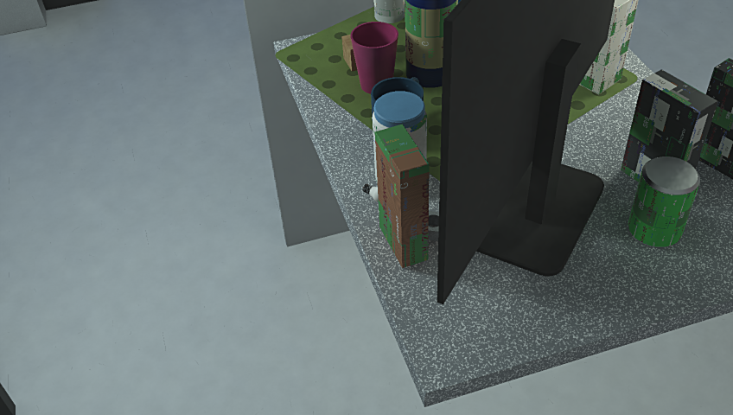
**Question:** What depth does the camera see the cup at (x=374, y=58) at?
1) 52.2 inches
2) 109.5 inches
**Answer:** 1

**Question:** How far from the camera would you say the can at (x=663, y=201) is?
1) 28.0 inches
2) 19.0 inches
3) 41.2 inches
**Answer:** 3

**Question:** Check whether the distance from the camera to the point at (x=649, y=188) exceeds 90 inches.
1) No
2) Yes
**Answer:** 1

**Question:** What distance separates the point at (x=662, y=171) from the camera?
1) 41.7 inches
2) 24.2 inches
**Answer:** 1

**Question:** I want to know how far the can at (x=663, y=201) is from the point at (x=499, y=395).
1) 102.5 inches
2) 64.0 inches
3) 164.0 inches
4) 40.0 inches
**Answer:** 4

